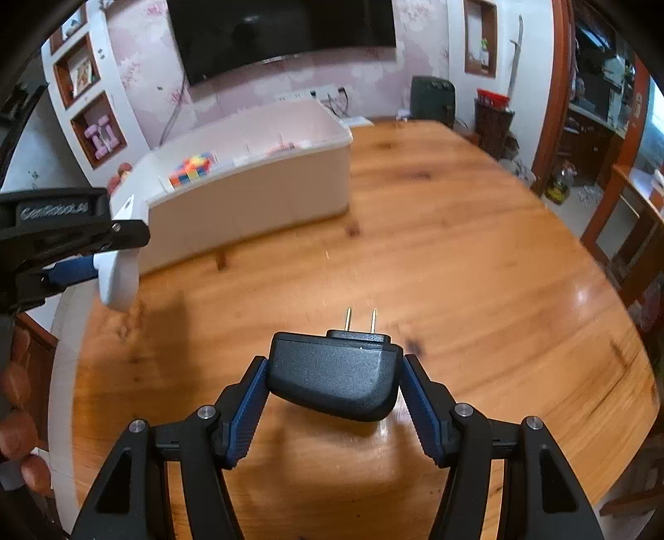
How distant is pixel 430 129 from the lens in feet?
1.33

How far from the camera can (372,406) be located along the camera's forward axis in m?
0.10

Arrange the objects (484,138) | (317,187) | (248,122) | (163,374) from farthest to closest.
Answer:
(484,138)
(248,122)
(317,187)
(163,374)

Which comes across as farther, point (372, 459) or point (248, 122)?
point (248, 122)

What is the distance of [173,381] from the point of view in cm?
17.0

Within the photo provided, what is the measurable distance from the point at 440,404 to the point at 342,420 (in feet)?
0.28

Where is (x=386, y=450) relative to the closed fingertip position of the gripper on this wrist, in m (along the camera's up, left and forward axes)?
(-0.059, -0.030, 0.004)

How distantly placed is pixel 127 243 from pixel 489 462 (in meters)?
0.19

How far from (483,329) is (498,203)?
186mm

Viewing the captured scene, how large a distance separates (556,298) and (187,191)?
1.141 feet

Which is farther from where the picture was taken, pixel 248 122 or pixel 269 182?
pixel 248 122

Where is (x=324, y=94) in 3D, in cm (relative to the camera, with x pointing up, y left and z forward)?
(106.6, 5.9, 106.6)

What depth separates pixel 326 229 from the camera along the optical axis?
249mm

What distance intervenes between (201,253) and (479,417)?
0.915 ft

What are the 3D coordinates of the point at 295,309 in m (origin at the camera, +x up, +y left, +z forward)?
(-0.012, 0.031, 0.199)

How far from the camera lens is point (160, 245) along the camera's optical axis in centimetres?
21.9

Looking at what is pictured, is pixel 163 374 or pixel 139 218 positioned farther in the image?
pixel 163 374

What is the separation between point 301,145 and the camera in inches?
15.01

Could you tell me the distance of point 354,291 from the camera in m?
0.20

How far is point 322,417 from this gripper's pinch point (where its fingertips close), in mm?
48

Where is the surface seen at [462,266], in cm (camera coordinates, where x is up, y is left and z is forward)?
(2.3, -11.1, 20.6)

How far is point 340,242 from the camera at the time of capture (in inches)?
9.30

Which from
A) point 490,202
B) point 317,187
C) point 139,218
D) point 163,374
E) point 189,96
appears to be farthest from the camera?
point 189,96

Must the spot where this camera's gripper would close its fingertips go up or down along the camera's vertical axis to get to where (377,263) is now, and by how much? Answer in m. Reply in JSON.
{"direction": "up", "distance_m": 0.063}

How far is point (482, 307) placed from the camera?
181 mm

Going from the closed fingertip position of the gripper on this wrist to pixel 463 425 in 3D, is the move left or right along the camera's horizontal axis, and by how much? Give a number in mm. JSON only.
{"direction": "right", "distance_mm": 39}

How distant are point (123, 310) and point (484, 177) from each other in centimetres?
41.8
